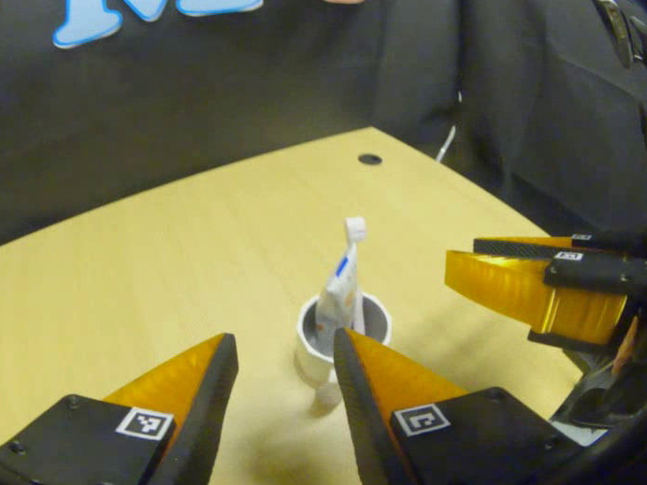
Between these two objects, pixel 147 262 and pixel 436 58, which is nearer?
pixel 147 262

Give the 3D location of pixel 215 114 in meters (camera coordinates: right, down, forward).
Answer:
(-0.208, -0.284, 0.503)

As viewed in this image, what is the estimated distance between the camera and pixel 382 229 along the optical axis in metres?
0.48

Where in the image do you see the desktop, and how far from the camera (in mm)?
(134,294), 348 mm

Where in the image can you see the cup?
(314, 362)

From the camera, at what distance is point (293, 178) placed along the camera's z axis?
1.909 feet

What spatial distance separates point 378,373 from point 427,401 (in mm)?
26

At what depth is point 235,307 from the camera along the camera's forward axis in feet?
1.17

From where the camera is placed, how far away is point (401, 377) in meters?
0.10

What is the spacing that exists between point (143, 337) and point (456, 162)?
3.051 ft

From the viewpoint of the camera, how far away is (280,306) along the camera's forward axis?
36.6 cm

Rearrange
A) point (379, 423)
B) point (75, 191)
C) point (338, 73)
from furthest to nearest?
point (338, 73) > point (75, 191) > point (379, 423)

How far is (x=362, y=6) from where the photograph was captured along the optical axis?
0.48 meters

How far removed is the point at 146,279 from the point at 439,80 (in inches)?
39.65

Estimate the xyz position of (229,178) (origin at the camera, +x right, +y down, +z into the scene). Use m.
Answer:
(-0.191, -0.148, 0.569)

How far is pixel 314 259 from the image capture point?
42.9 centimetres

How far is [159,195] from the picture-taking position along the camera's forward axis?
514 millimetres

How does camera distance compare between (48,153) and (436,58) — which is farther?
(436,58)

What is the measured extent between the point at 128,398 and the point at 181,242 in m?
0.40
